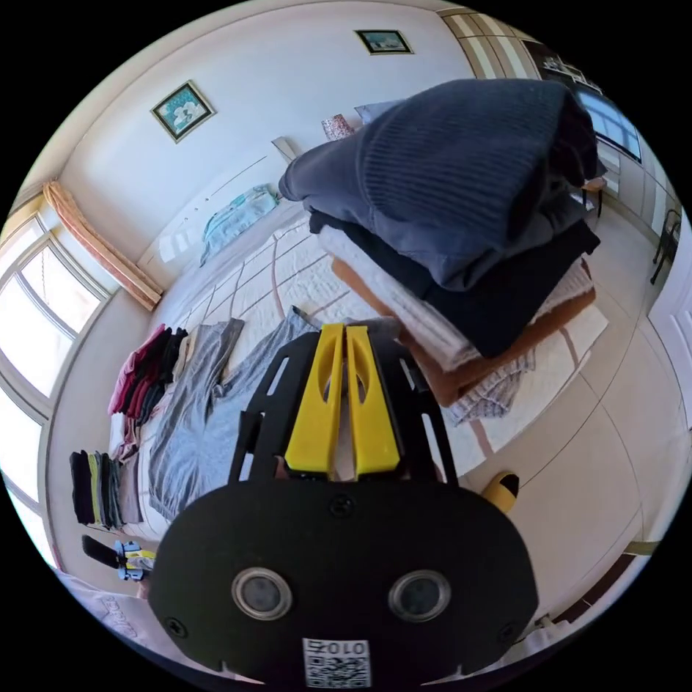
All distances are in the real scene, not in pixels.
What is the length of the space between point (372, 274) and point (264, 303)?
0.546 meters

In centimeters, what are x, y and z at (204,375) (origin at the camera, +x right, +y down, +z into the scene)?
(-45.6, 9.2, 56.6)

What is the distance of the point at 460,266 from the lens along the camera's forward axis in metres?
0.100

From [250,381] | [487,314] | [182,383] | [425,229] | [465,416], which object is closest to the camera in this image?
[425,229]

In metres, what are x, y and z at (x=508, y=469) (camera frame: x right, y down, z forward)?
(0.737, 0.552, 0.645)

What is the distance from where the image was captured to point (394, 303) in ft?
0.612

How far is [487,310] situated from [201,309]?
122.8 centimetres

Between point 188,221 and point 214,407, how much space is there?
254.6 centimetres

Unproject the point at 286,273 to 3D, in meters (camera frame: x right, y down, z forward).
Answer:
(-0.216, -0.263, 0.697)

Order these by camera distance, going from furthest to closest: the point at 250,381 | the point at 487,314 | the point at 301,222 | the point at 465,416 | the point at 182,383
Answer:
the point at 301,222 > the point at 182,383 > the point at 250,381 > the point at 465,416 > the point at 487,314

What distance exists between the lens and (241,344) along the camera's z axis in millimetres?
583

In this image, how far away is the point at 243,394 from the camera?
0.455 m

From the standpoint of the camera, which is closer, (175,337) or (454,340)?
(454,340)

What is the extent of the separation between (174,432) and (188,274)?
2.078 m

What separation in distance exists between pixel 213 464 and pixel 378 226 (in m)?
0.562

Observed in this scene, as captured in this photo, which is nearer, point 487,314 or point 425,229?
point 425,229

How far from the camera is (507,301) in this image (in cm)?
12.0

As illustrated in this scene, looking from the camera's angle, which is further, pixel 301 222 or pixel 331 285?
pixel 301 222

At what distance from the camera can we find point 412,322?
0.577ft

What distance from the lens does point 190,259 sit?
1981 millimetres

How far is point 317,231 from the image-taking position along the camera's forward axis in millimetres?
359

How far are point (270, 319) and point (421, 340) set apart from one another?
50.3 cm

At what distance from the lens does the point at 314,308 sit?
0.519m
